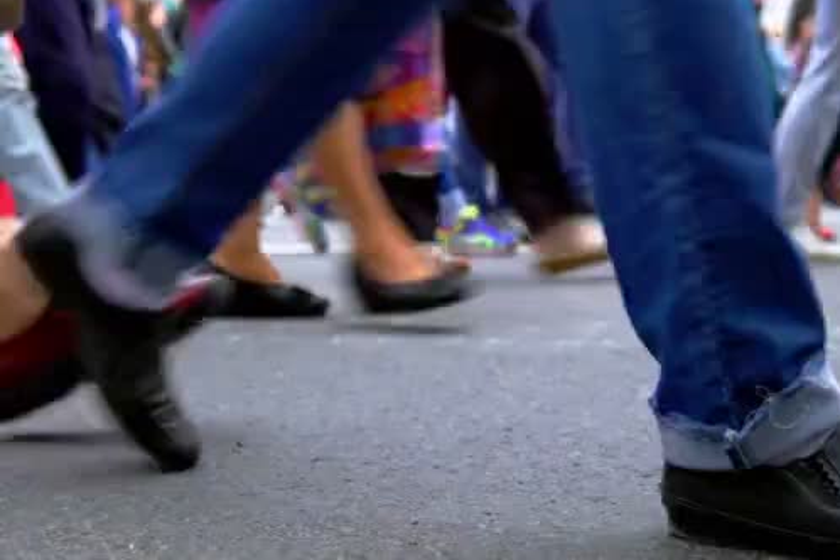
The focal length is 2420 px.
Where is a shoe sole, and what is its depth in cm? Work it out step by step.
Pixel: (117, 398)
Edge pixels: (29, 226), (181, 469)
Span in pixels = sqrt((181 - 29)^2 + (469 - 226)^2) = 287 px
Physical span: about 29.1 cm
Distance = focal length * physical span / span in pixels = 2420 * 29.1 / 287 = 245.4 cm
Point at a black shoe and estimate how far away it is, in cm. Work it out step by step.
Pixel: (115, 348)
Edge pixels: (34, 220), (189, 466)
Span in pixels = sqrt((189 - 34)^2 + (466 - 220)^2) = 291 px
Physical span: about 29.1 cm
Distance = focal length * physical span / span in pixels = 2420 * 29.1 / 291 = 242.0 cm
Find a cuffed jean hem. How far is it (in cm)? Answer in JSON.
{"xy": [763, 429], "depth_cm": 220.1}
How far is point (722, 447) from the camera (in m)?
2.234
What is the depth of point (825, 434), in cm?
220.3
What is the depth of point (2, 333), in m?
2.596
